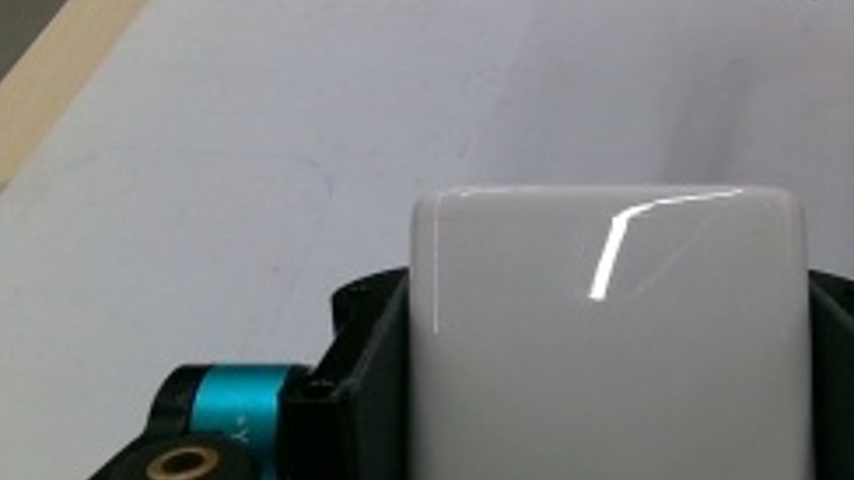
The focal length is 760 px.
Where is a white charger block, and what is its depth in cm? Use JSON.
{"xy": [610, 471], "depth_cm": 8.5}
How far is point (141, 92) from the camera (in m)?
0.473
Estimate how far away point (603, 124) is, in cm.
41.1
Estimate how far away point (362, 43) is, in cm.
47.4
